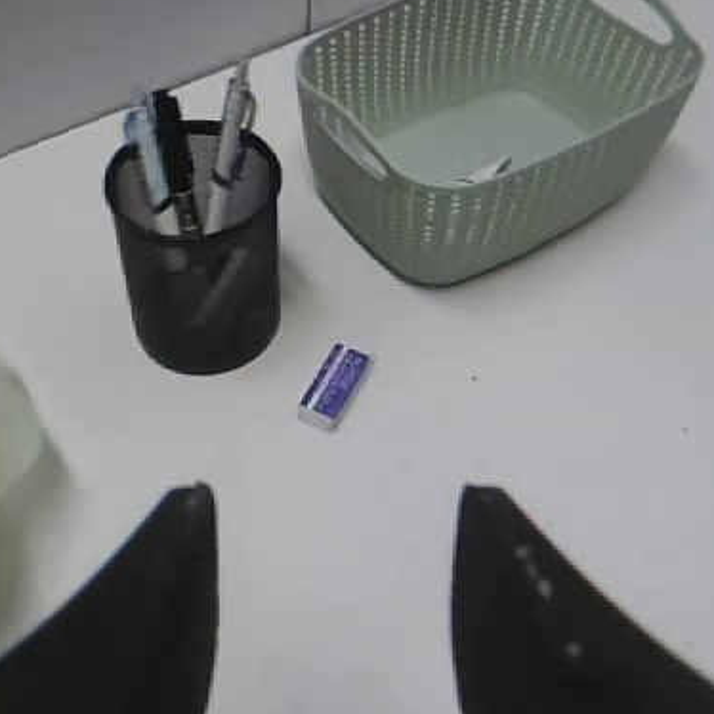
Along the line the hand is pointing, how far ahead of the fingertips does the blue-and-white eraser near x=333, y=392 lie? About 12.2in along the axis.
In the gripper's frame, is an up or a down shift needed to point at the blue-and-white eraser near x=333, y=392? You'd move down.
